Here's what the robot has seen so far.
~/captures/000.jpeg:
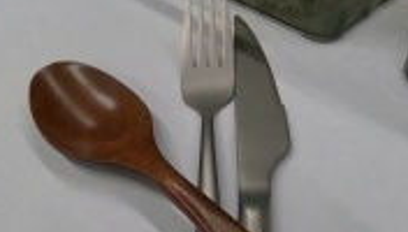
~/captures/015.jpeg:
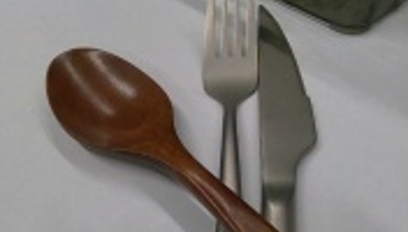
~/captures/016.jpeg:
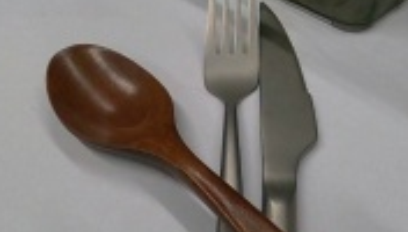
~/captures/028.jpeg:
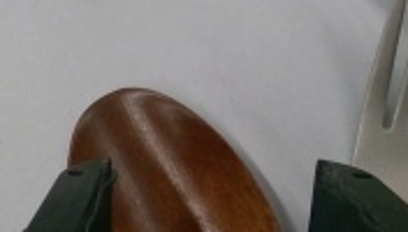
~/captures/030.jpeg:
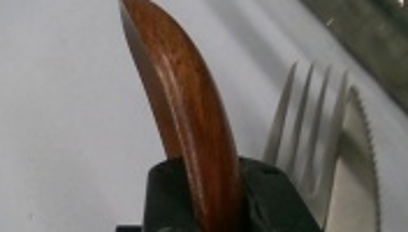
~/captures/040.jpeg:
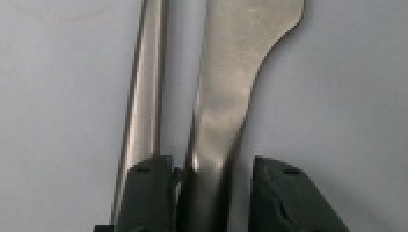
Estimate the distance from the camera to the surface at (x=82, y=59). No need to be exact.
0.11 metres.
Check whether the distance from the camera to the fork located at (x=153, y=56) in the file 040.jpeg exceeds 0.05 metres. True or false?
True.
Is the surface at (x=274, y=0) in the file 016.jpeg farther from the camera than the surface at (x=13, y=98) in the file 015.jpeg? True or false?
True.
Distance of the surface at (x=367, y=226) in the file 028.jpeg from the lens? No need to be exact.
0.07 metres.
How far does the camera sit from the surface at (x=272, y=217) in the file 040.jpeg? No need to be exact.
0.08 metres.
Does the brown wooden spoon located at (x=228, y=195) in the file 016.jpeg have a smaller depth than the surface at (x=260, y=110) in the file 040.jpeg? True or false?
False.
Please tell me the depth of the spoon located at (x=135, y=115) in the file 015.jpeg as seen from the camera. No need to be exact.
0.18 metres.
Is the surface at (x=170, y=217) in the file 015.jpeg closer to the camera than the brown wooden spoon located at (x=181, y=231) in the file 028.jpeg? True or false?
False.
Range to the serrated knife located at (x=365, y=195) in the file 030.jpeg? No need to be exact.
0.16 metres.
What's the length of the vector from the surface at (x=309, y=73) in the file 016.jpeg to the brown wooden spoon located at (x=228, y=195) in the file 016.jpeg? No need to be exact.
0.08 metres.
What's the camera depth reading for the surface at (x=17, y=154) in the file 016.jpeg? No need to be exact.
0.19 metres.
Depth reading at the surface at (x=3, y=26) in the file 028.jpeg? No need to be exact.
0.16 metres.
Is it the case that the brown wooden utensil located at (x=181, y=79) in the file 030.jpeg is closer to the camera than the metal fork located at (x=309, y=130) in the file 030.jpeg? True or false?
True.
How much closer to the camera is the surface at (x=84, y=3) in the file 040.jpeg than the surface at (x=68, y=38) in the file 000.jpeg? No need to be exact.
0.15 metres.
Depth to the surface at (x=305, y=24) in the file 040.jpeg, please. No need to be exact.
0.11 metres.
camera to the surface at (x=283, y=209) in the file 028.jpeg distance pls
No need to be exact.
0.12 metres.
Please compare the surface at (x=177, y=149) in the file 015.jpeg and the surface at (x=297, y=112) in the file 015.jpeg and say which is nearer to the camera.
The surface at (x=177, y=149) in the file 015.jpeg.
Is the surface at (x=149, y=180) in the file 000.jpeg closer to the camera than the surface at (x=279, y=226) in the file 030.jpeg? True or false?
False.
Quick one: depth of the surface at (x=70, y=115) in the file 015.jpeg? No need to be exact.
0.19 metres.
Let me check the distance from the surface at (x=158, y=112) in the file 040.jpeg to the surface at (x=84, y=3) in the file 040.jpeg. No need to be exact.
0.03 metres.
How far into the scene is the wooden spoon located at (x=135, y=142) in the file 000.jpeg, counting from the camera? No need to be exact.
0.18 metres.
